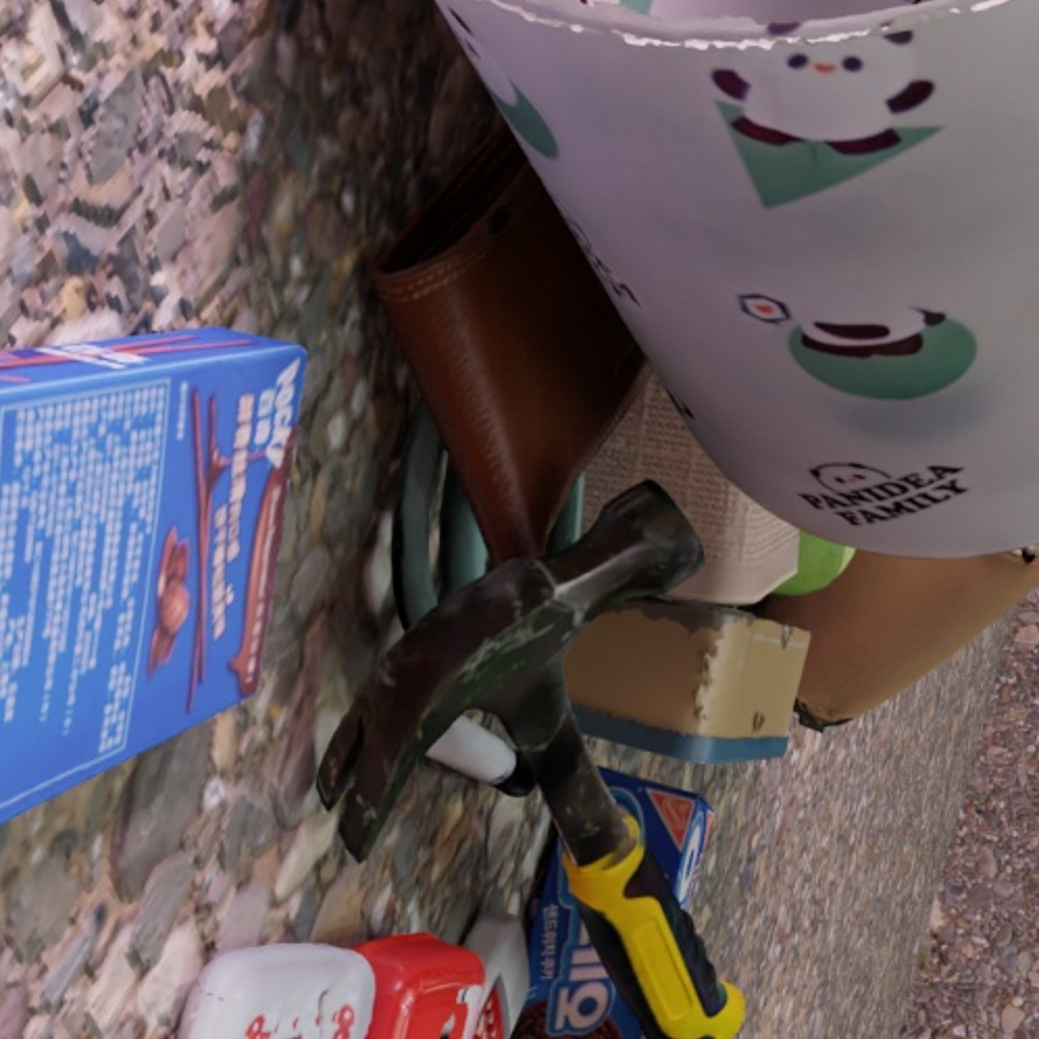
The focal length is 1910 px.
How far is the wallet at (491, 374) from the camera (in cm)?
56.9
